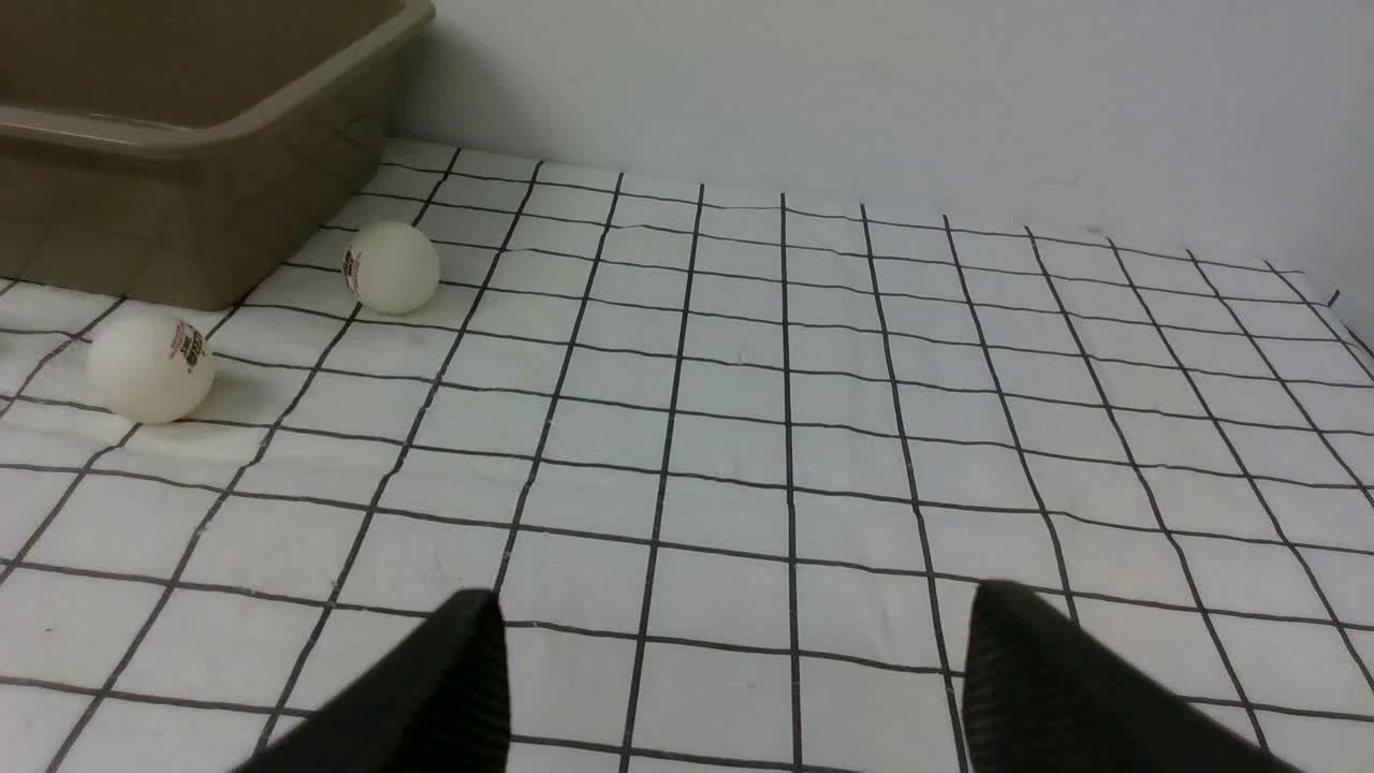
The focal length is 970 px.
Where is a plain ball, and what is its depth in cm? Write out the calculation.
Position in the image: (393, 259)
Endpoints: (350, 247), (434, 289)
Apparent size = sqrt((434 - 350)^2 + (289 - 247)^2) = 94 px
Real size: about 3.8 cm
Distance = focal length * real size / apparent size = 970 * 3.8 / 94 = 39.2 cm
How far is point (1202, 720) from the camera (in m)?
0.084
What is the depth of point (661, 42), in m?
0.535
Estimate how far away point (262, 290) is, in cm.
43.2
